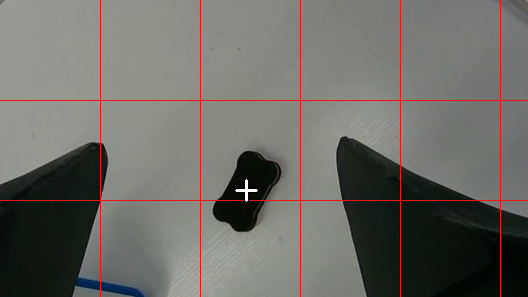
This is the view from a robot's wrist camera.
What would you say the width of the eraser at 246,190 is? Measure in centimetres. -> 3.7
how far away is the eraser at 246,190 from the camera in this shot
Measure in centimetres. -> 36.7
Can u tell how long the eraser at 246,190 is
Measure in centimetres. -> 6.8
